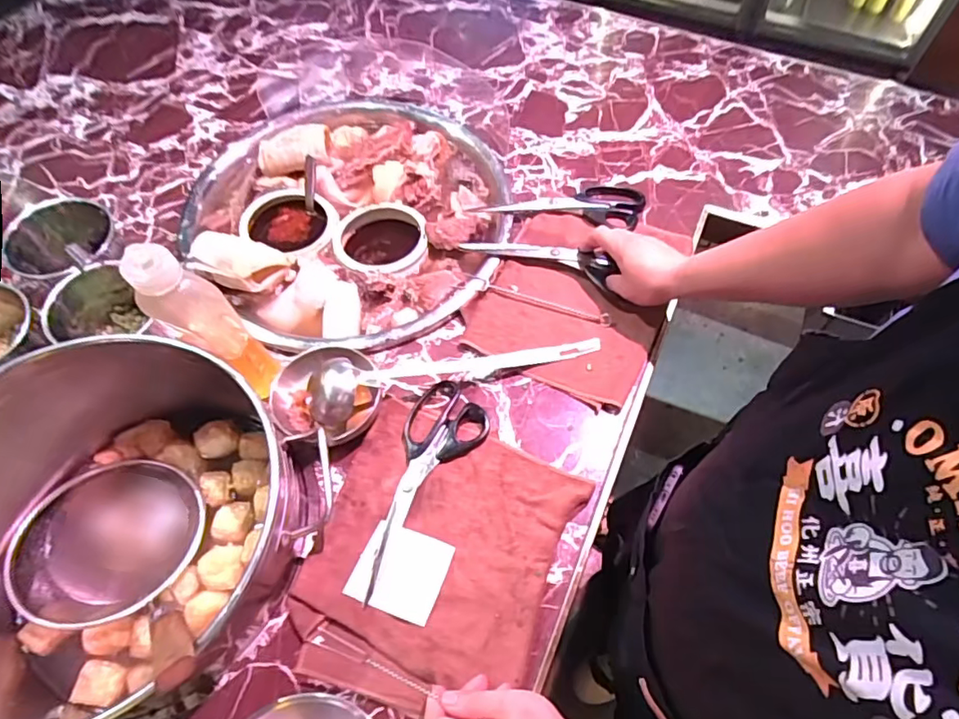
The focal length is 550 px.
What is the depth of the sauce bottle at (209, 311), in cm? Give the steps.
Opposite edges: (122, 255), (278, 373)
Actual span ≈ 19.6 cm
Span in the image = √((278 − 122)² + (373 − 255)²) = 196 px
Depth = focal length × actual span / span in the image = 550 × 19.6 / 196 = 55.0 cm
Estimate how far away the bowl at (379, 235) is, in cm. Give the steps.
Opposite edges: (332, 241), (427, 241)
Actual span ≈ 13.1 cm
Span in the image = 427 − 332 = 95 px
Depth = focal length × actual span / span in the image = 550 × 13.1 / 95 = 75.8 cm
